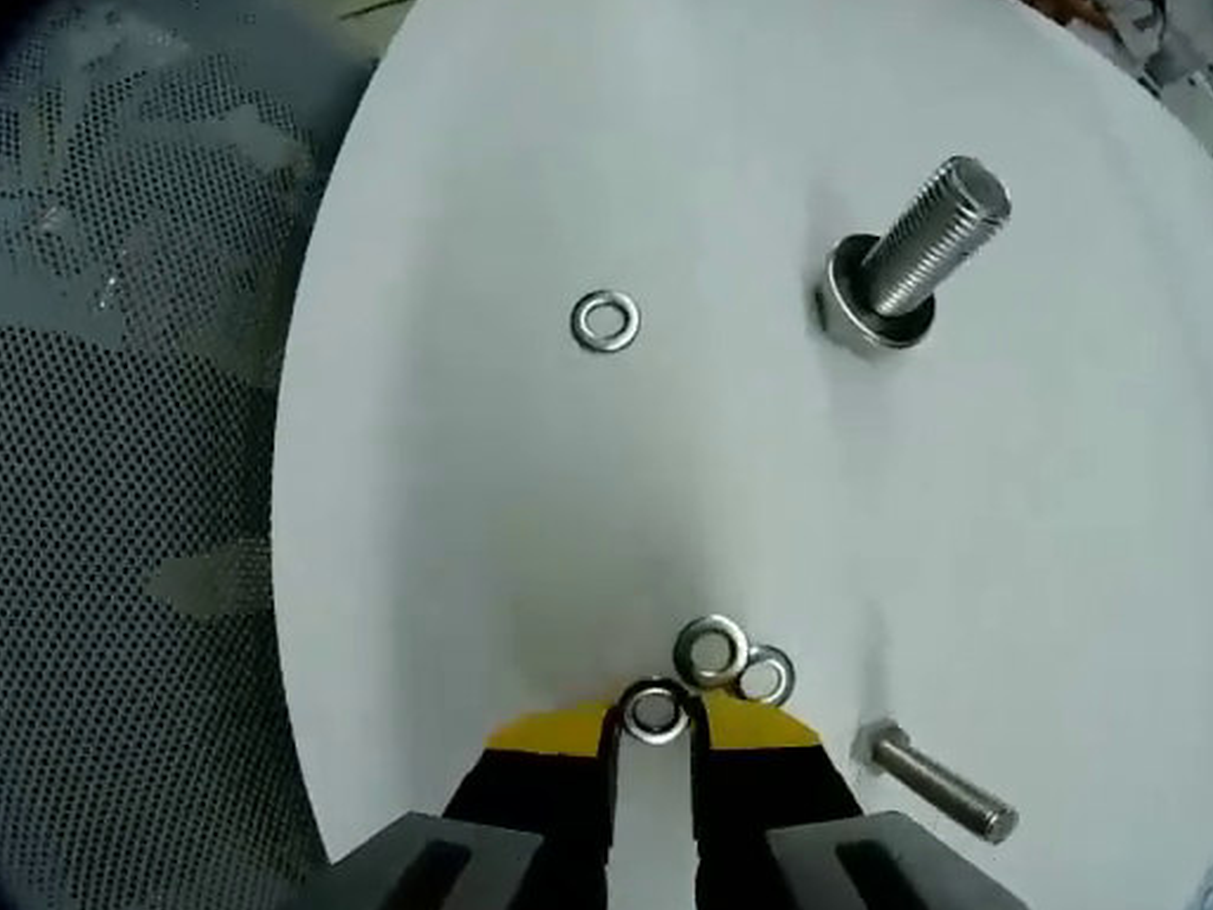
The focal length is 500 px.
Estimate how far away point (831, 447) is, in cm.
13.6
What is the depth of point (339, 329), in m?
0.140
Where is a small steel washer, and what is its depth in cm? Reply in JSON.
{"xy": [653, 717], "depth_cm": 12.5}
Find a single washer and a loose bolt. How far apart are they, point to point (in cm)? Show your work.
Single washer: pixel (604, 325), depth ≈ 14.0 cm
Loose bolt: pixel (935, 781), depth ≈ 8.5 cm
Offset in the image plane ≈ 14.0 cm
Depth offset = 14.0 - 8.5 = 5.5 cm
Total distance = sqrt(offset in the image plane^2 + depth offset^2) = sqrt(14.0^2 + 5.5^2) = 15.0 cm
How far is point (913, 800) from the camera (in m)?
0.121
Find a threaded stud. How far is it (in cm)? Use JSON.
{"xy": [916, 258], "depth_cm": 10.1}
